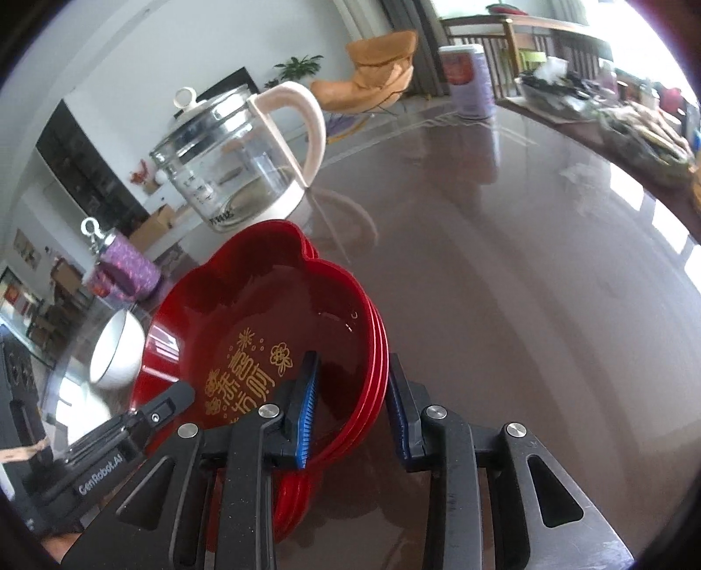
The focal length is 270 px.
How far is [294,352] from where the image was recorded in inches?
5.64

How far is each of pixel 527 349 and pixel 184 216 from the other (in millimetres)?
2833

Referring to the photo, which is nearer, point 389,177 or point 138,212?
point 389,177

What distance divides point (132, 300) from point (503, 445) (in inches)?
20.54

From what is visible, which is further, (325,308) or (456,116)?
(456,116)

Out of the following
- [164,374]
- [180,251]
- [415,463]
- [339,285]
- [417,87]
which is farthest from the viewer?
[417,87]

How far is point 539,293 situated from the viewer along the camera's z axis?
5.97 inches

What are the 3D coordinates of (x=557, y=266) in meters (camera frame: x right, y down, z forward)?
(0.156, -0.017, 0.155)

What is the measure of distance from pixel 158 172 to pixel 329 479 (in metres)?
3.238

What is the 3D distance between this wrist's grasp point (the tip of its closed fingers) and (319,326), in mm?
25

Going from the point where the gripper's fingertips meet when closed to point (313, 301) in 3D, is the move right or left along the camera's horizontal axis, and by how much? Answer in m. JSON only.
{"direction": "left", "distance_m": 0.019}

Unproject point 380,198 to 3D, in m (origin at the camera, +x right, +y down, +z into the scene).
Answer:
(0.037, -0.099, 0.281)

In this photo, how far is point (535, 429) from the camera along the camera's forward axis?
108 millimetres

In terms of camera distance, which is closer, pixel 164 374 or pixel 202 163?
pixel 164 374

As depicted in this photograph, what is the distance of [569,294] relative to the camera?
0.140 m

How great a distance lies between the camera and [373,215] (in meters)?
0.267

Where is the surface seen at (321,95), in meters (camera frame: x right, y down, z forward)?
(-0.154, -1.208, 1.362)

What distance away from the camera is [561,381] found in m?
0.115

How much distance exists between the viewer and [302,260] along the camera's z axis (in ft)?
0.454

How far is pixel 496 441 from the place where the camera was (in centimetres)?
6.5

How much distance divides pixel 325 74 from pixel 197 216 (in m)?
1.861

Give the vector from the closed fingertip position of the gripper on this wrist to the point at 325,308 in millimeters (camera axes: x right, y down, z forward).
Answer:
(-12, -27, 8)

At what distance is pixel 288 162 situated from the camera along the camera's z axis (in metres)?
0.313

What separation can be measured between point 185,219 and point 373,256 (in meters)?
2.693

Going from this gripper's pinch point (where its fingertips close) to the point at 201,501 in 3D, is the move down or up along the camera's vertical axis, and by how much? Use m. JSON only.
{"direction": "down", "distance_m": 0.022}

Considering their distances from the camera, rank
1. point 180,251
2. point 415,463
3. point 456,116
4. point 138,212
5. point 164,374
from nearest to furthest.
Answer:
point 415,463, point 164,374, point 456,116, point 180,251, point 138,212

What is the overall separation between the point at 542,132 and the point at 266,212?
39.3cm
